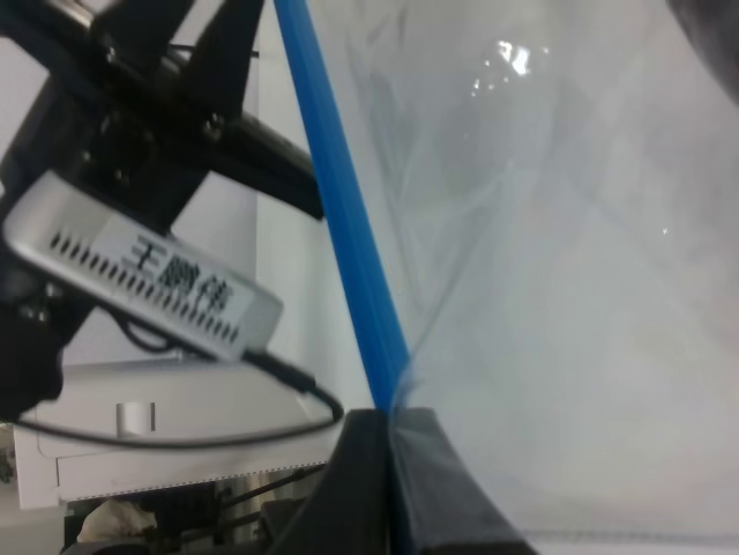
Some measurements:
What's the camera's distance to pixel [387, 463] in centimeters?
10.0cm
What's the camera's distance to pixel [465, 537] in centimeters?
8.0cm
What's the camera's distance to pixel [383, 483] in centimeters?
9.5cm
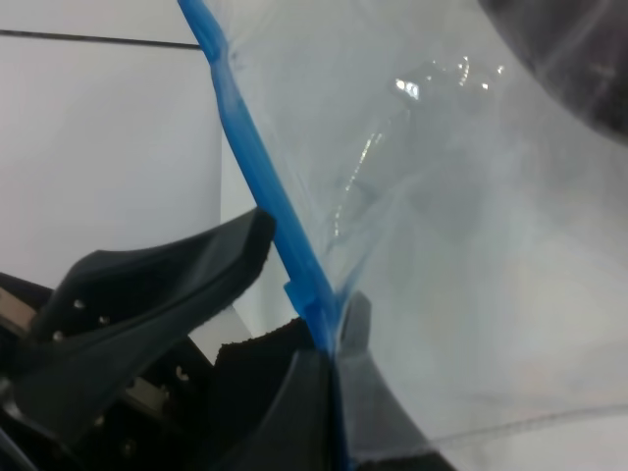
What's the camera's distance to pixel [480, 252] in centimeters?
28.9cm
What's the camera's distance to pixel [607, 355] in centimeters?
23.5cm
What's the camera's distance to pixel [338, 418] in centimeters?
9.7cm
